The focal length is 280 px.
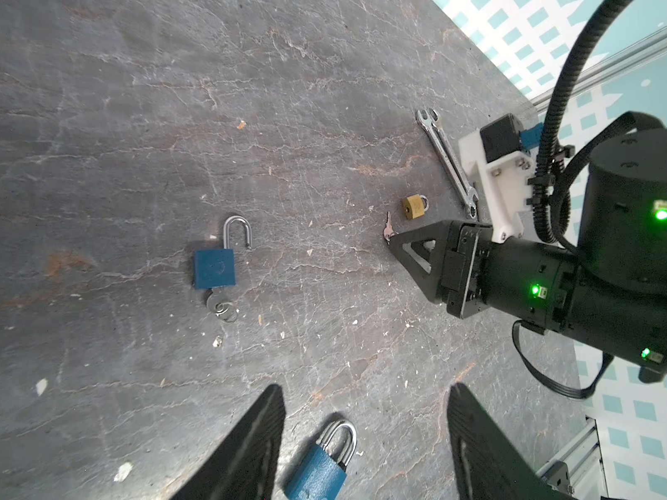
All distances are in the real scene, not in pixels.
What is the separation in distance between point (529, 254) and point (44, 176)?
0.301 m

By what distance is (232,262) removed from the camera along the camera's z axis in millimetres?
208

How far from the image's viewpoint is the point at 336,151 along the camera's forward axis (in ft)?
0.930

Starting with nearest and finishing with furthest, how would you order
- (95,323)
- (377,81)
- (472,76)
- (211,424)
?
(95,323) → (211,424) → (377,81) → (472,76)

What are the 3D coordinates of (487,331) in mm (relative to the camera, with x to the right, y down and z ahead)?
(225, 111, 385)

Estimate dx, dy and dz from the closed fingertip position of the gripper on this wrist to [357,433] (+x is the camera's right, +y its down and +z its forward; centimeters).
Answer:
(1.2, 10.3, 15.5)

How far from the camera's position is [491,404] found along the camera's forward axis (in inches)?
14.24

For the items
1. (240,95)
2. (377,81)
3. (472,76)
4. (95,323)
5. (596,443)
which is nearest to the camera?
(95,323)

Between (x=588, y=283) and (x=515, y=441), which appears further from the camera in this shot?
(x=515, y=441)

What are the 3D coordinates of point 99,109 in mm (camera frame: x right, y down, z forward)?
(-143, -82, 189)

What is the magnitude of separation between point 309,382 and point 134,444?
4.35 inches

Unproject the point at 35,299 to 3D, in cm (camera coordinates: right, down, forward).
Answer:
(-15.2, 2.4, 16.3)

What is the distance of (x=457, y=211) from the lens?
1.275 ft

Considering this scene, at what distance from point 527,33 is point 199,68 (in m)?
0.659

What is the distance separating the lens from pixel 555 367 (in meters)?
0.491

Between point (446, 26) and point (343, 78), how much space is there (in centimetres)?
30.5

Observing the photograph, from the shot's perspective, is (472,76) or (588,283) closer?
(588,283)

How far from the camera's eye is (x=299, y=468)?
0.707 ft

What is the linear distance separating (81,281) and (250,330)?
9.8 centimetres

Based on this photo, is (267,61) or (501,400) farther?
(501,400)

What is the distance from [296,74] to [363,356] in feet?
0.857

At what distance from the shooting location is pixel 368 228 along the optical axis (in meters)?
0.292

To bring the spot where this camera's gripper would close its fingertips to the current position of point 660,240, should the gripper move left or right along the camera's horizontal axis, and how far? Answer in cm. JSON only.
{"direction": "right", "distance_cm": 13.5}

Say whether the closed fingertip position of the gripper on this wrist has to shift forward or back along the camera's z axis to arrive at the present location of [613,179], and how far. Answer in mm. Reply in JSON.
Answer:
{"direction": "forward", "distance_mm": 20}

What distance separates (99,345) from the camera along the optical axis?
0.173 meters

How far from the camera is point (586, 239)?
13.8cm

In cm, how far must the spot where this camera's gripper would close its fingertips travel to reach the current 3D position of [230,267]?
14.3
